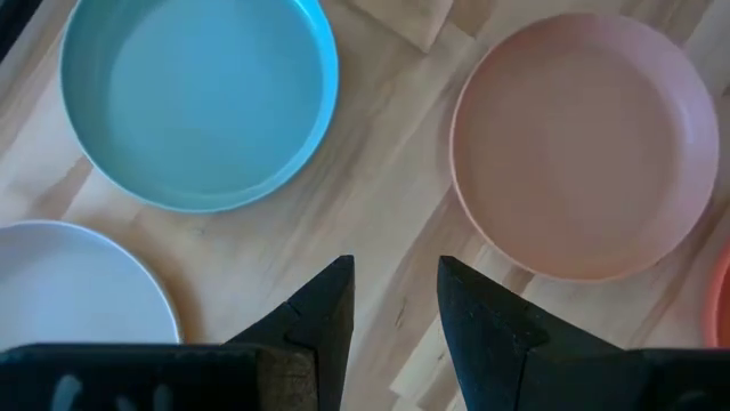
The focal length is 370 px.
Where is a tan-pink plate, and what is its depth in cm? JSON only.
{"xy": [584, 127], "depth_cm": 27.0}
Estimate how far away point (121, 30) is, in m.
0.260
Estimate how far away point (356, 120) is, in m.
0.268
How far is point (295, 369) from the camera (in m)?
0.045
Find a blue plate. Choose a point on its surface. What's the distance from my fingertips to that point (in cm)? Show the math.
Where the fingertips would meet: pixel (401, 273), depth ≈ 11.0 cm
Blue plate: pixel (199, 78), depth ≈ 26.5 cm
Ahead = object depth - fingertip depth = 26.5 - 11.0 = 15.5 cm
Right of the fingertips ≈ -13.2 cm
Down from the fingertips ≈ -11.3 cm
Distance = √(ahead² + right² + down²) = √(15.5² + (-13.2)² + (-11.3)²) = 23.3 cm
